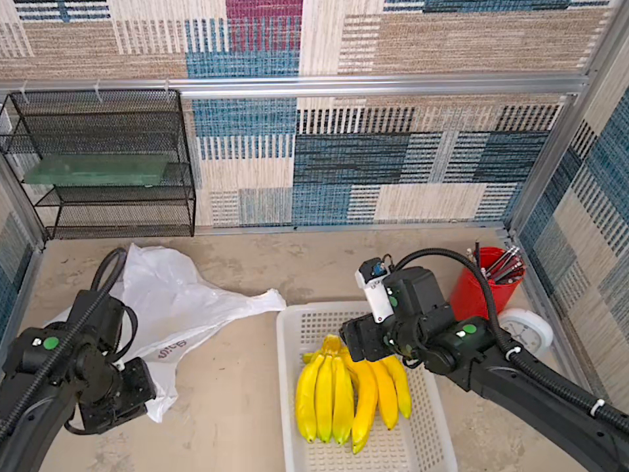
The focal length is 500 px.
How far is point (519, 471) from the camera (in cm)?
86.2
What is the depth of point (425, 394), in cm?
86.0
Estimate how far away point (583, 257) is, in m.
1.031
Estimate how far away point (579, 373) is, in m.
1.032
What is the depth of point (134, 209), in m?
1.218
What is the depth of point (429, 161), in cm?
113.7
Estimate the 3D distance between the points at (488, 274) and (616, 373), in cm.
28.8
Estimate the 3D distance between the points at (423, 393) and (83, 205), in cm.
86.8
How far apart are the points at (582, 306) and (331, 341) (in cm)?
56.7
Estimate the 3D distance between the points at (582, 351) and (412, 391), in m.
0.424
